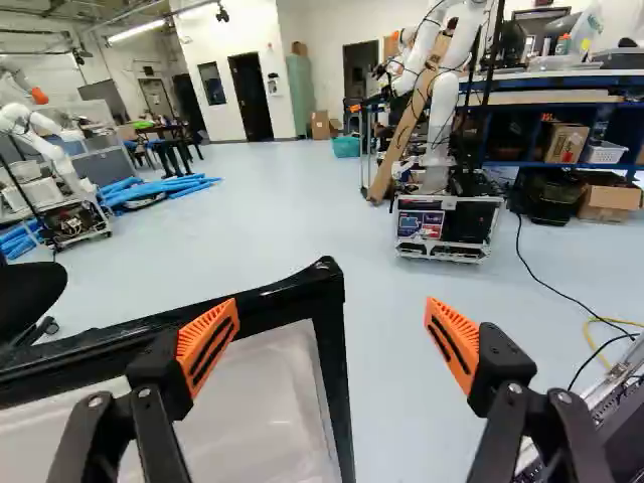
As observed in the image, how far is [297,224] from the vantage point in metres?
2.190

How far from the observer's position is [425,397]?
2.893ft

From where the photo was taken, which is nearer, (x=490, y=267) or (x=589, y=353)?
(x=589, y=353)

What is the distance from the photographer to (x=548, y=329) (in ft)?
3.543

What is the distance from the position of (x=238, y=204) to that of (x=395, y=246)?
77.96 inches

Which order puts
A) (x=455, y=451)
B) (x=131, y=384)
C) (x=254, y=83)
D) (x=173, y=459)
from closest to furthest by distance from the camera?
(x=173, y=459) → (x=131, y=384) → (x=455, y=451) → (x=254, y=83)

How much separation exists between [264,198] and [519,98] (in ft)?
8.177

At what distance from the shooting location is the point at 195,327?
5.53 inches

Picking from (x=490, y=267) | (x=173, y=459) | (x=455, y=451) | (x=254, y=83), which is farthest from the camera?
(x=254, y=83)

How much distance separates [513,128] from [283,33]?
619.7 centimetres

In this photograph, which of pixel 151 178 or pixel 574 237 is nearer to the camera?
pixel 574 237

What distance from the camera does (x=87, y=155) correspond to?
2.712 metres

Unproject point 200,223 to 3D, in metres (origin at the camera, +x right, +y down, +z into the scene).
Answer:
(-1.302, -0.288, 2.360)

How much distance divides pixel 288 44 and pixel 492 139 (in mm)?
6209

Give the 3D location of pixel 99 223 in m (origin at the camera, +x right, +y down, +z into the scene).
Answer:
(-2.227, -0.280, 2.240)

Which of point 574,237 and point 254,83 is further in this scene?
point 254,83

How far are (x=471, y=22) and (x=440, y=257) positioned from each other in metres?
1.179

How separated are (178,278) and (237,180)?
2.418 metres

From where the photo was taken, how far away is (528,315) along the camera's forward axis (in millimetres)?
1159

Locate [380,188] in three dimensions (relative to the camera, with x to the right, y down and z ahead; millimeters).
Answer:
(466, -618, 2301)

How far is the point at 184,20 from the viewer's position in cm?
584.6

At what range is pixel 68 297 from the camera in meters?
1.533

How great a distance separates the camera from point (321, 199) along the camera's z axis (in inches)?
106.13
